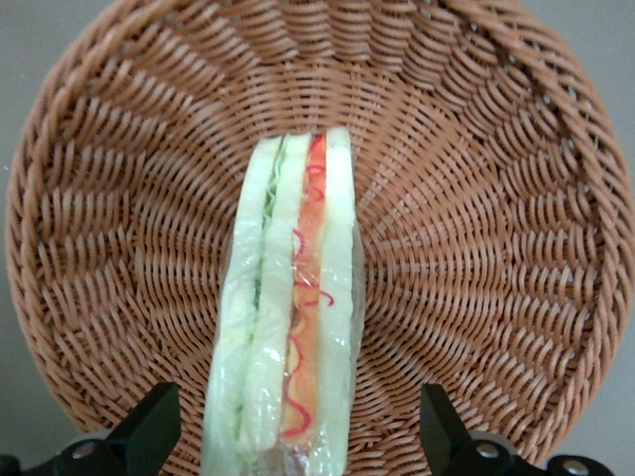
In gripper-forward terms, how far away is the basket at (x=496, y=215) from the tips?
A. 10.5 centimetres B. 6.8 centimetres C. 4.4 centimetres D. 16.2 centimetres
B
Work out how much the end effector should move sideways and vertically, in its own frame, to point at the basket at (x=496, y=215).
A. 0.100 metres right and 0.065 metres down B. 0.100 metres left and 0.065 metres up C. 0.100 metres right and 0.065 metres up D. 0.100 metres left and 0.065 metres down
C
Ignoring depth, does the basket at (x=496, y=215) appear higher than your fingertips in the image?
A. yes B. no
A
